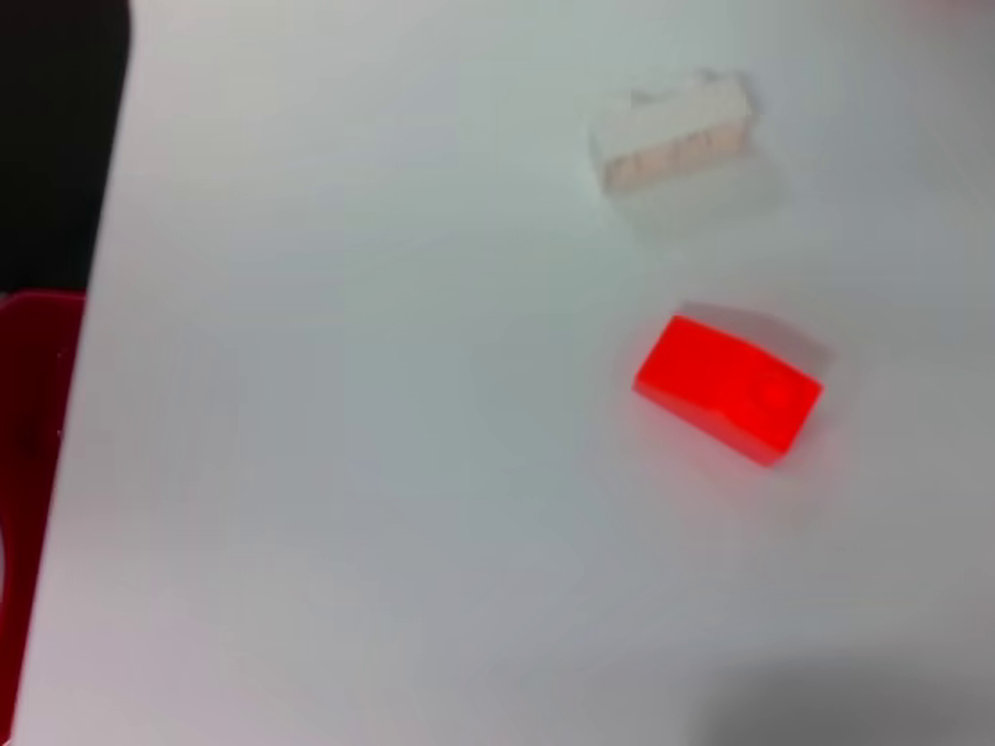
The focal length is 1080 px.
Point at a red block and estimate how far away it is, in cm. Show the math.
Location: (714, 379)
Opposite edges: (656, 345), (800, 429)
Size in the image = sqrt((800 - 656)^2 + (429 - 345)^2) = 167 px
Actual size: about 3.1 cm
Depth = focal length * actual size / size in the image = 1080 * 3.1 / 167 = 20.0 cm
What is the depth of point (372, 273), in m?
0.223
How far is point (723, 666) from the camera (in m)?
0.204
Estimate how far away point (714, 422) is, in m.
0.207
